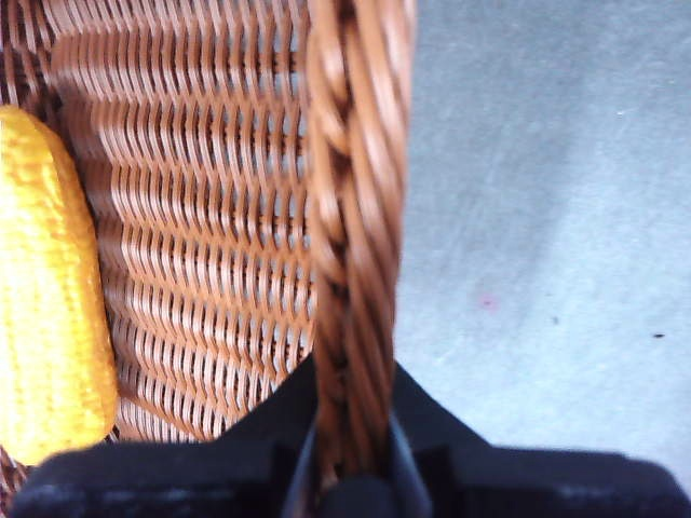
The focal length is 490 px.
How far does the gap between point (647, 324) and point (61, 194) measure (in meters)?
0.29

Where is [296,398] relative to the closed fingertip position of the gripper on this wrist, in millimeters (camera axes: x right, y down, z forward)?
(-11, 1, -40)

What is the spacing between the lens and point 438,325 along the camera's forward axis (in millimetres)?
287

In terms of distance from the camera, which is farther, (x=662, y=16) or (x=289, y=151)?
(x=662, y=16)

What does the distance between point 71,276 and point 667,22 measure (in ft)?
0.97

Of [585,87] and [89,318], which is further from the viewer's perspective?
[585,87]

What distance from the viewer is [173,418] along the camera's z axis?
202 millimetres

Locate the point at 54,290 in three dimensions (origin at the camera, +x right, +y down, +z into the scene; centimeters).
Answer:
(-11.8, 1.3, 19.3)

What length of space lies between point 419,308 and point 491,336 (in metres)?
0.04

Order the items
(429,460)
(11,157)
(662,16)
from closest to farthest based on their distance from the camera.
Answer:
(429,460) < (11,157) < (662,16)

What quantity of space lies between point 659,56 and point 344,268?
24.1 centimetres

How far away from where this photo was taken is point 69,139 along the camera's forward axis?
206mm

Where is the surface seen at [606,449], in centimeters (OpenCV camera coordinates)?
(14.9, 11.3, 28.8)

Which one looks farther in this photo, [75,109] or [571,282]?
[571,282]

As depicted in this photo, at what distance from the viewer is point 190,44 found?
0.17 m

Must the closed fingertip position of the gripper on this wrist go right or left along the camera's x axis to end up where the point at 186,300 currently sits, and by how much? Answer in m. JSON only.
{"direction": "left", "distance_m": 0.066}

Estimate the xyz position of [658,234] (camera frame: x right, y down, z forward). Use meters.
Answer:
(0.161, -0.012, 0.259)

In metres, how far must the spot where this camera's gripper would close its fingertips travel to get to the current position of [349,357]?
0.05

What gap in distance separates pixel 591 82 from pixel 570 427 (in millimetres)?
194

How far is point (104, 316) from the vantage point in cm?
21.1

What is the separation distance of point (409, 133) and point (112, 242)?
0.513 ft

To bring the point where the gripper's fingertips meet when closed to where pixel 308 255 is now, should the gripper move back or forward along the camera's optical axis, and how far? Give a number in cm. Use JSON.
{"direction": "forward", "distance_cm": 3.2}

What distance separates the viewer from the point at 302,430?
0.08 meters

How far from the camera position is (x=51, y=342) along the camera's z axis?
19.5 centimetres

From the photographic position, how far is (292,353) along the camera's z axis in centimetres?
17.3

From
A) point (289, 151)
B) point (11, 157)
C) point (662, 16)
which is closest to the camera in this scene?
point (289, 151)

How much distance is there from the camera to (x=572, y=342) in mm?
278
